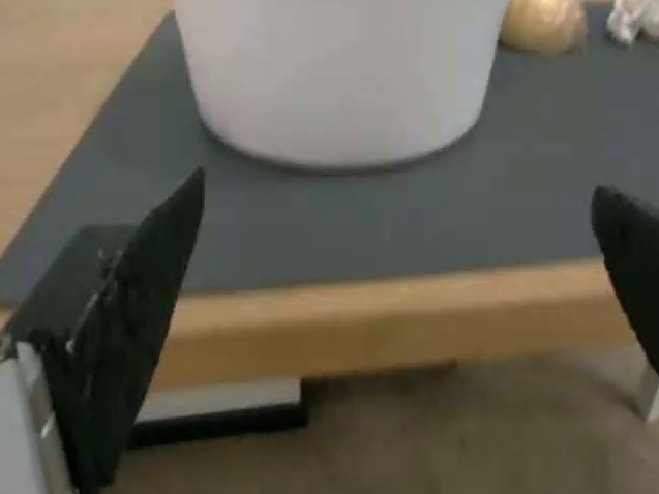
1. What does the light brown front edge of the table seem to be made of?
Wood
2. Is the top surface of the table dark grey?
Yes, it is.
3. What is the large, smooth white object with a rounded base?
A white container, perhaps a bowl or tub
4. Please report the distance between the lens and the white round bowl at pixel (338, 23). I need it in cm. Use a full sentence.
The distance between the camera and the white round bowl at pixel (338, 23) comes out to 22.7 cm.
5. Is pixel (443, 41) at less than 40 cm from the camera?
yes
